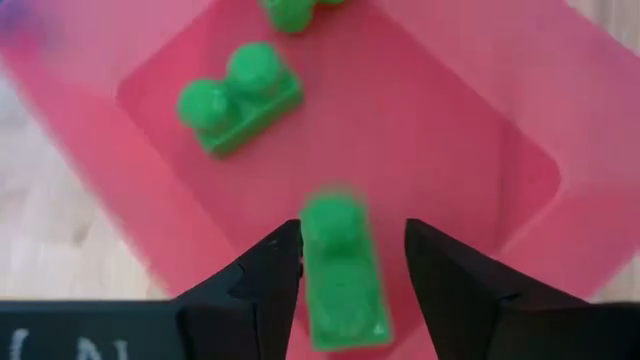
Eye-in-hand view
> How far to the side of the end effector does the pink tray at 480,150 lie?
Maybe 0.078 m to the right.
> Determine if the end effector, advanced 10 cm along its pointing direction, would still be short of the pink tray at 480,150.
no
